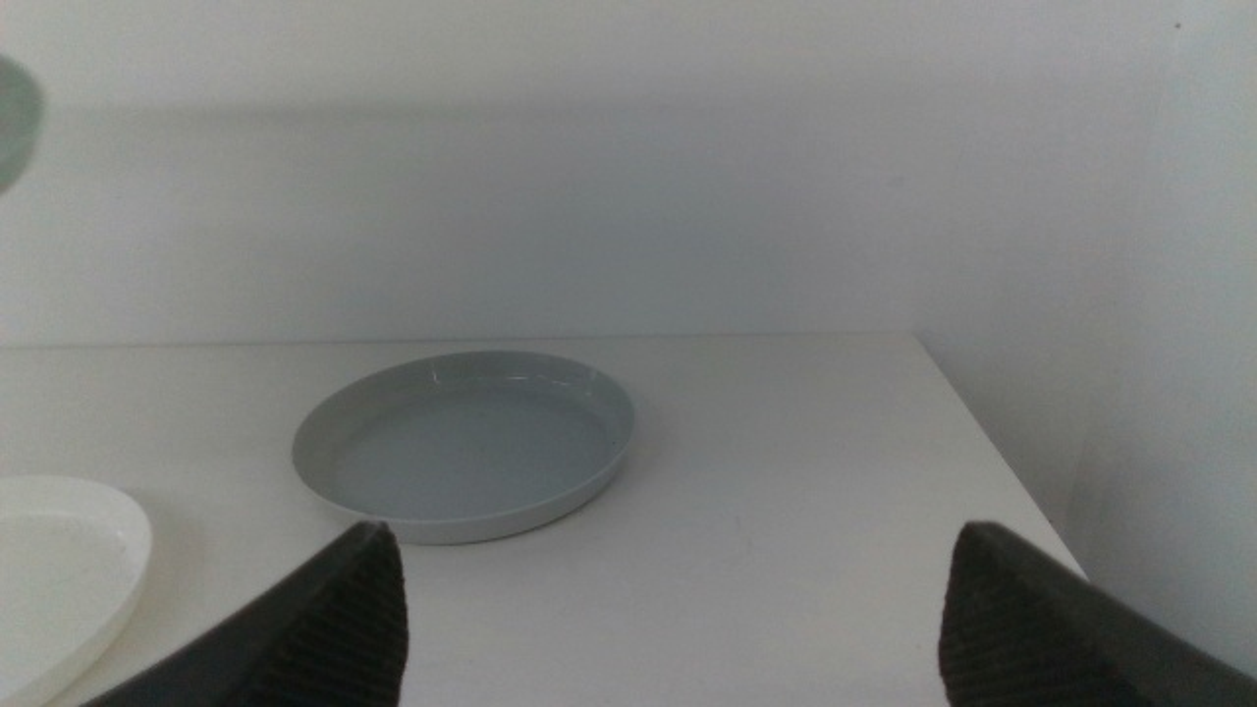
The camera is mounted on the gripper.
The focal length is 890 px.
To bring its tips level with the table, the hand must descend 179 millimetres.
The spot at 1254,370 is 49 millimetres above the table.
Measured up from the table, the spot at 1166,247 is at 82 millimetres.
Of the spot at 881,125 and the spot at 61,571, the spot at 61,571 is lower.
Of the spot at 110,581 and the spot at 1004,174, the spot at 110,581 is lower.
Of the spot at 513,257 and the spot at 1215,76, the spot at 513,257 is lower.
